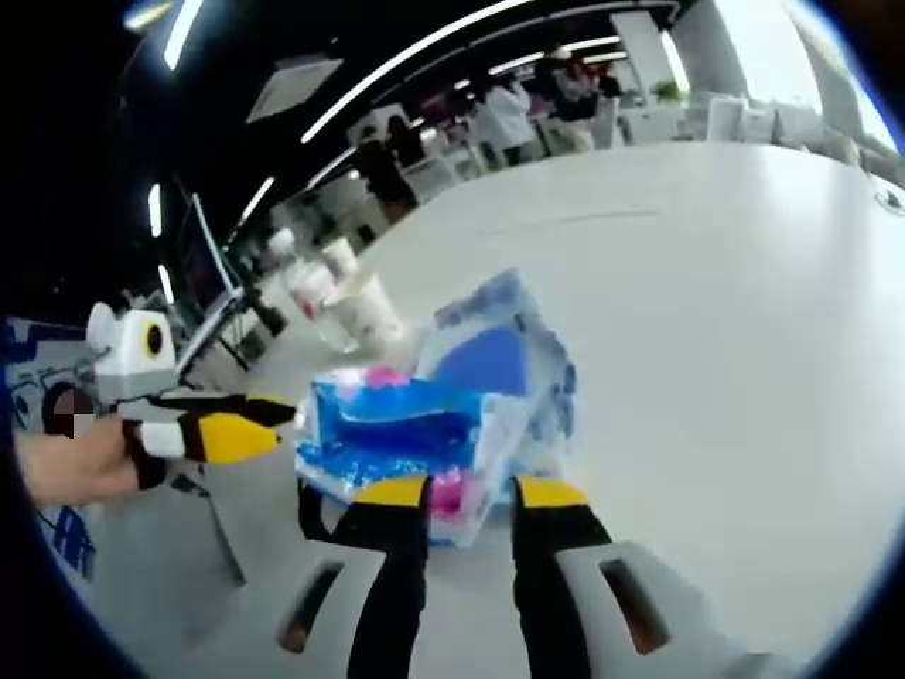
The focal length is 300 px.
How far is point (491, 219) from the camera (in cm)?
53.2
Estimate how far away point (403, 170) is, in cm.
242.6
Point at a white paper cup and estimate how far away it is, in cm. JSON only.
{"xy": [359, 304], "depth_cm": 29.0}
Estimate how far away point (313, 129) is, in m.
3.313
